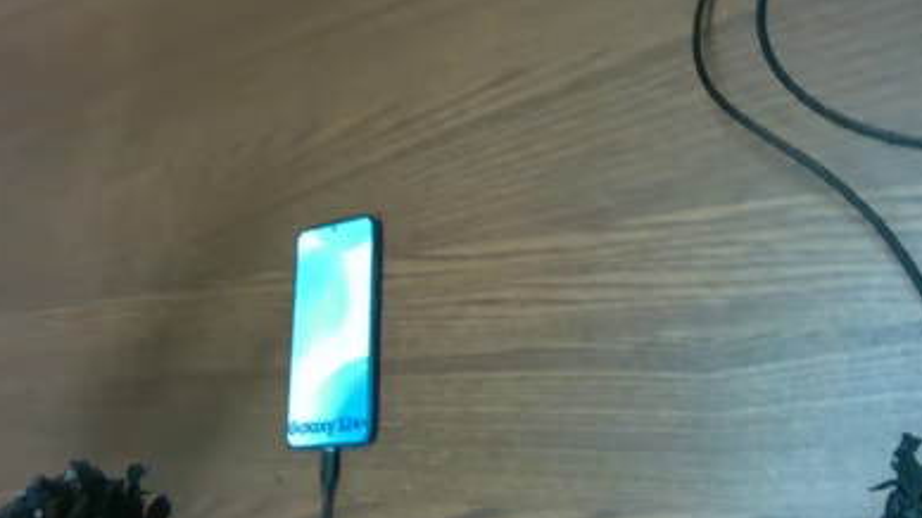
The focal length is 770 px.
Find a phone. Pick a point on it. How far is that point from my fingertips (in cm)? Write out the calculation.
Where the fingertips would meet: pixel (512, 512), depth ~ 9.5 cm
Phone: pixel (338, 272), depth ~ 55.1 cm
Ahead = object depth - fingertip depth = 55.1 - 9.5 = 45.6 cm
Right of the fingertips ~ -12.5 cm
Down from the fingertips ~ -0.4 cm
Total distance = sqrt(ahead**2 + right**2 + down**2) = sqrt(45.6**2 + (-12.5)**2 + (-0.4)**2) = 47.3 cm
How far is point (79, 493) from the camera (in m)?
0.083
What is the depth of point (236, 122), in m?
0.669
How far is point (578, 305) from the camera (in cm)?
46.0
